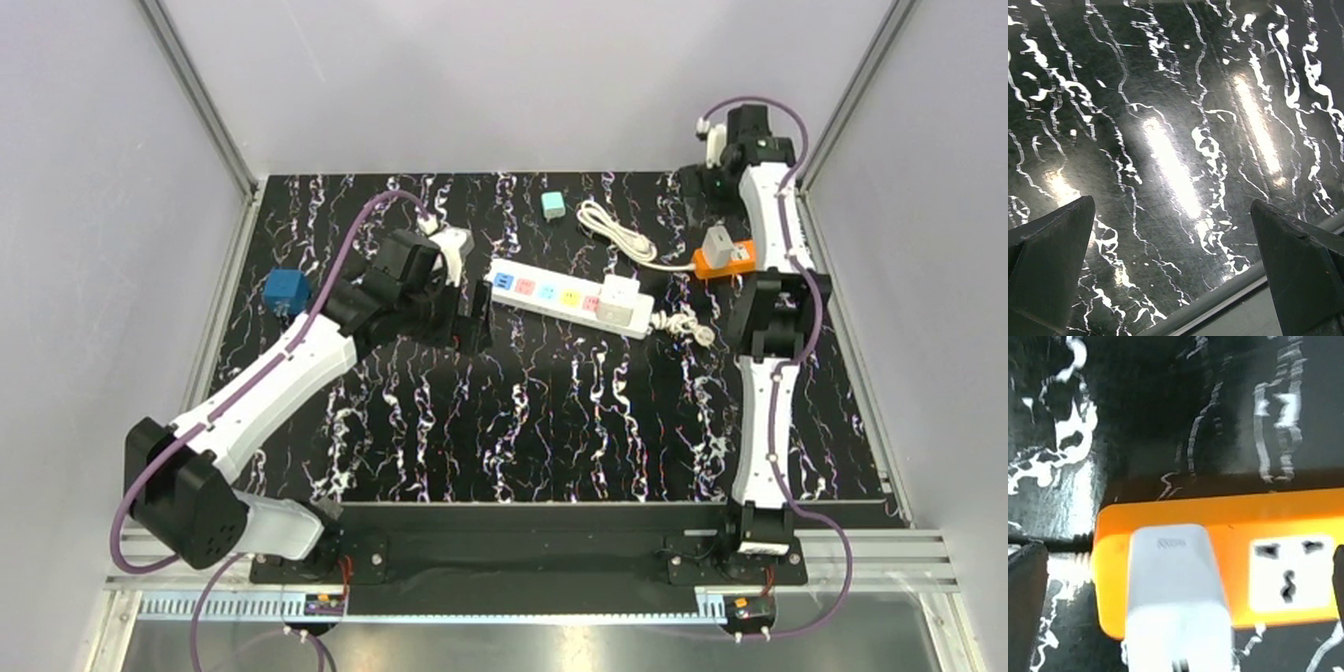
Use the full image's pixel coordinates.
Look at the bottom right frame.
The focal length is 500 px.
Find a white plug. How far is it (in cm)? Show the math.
Pixel: (1179, 643)
Edge pixels: (1124, 643), (1232, 635)
Size in the image = √((1232 - 1124)² + (643 - 635)²) = 108 px
True size ≈ 3.2 cm
Distance = focal length × true size / size in the image = 500 × 3.2 / 108 = 14.8 cm
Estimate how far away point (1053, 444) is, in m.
0.210
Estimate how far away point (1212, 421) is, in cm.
21.4
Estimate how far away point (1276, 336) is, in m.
0.205
